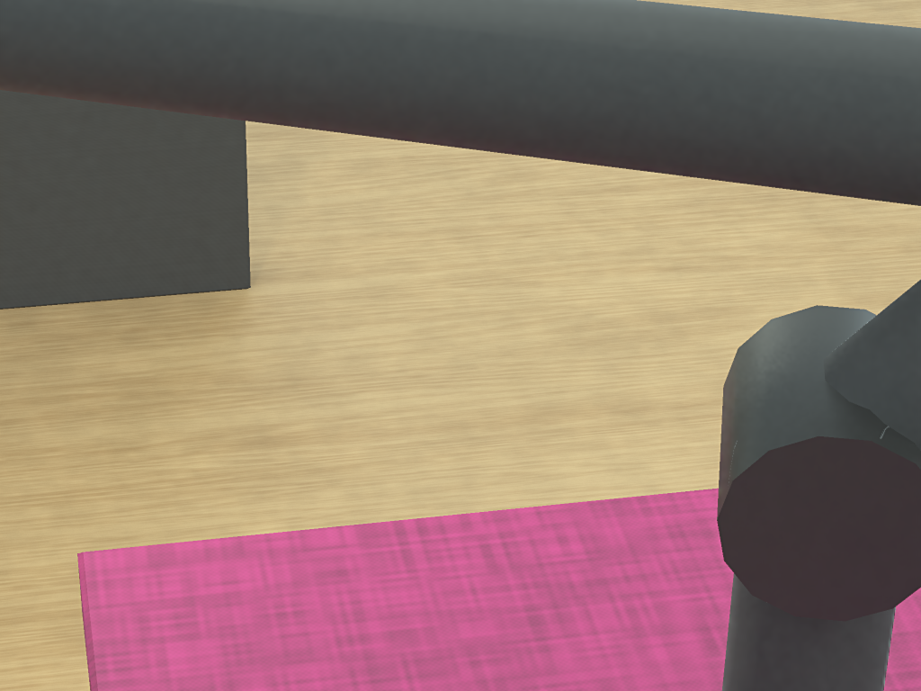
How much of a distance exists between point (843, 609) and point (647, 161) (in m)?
0.116

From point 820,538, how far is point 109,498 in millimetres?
1874

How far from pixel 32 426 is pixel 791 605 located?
198.0 cm

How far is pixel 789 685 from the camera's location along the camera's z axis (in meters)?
0.608

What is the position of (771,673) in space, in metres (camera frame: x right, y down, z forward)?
(0.078, 0.082, 0.609)

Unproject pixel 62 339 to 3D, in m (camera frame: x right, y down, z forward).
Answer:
(-0.430, -0.006, 2.636)

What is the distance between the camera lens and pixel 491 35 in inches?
23.02

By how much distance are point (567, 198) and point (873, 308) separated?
0.411 meters

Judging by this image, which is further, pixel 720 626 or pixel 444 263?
pixel 444 263

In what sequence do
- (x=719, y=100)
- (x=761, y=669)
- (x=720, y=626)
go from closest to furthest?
(x=719, y=100)
(x=761, y=669)
(x=720, y=626)

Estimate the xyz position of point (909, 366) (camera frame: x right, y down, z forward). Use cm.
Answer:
(10.3, 0.5, 56.1)

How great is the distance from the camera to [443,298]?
2725 millimetres

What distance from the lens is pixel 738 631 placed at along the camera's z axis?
614mm

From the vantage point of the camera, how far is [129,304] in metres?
2.700

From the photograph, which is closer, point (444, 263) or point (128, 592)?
point (128, 592)

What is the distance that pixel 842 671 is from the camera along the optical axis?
1.985 feet

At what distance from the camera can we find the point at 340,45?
599mm

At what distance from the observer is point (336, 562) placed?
32.92 inches

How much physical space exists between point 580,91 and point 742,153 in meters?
0.041

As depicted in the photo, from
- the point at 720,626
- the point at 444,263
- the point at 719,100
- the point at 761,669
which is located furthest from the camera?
the point at 444,263

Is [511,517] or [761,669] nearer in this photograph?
[761,669]

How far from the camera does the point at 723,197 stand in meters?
2.935
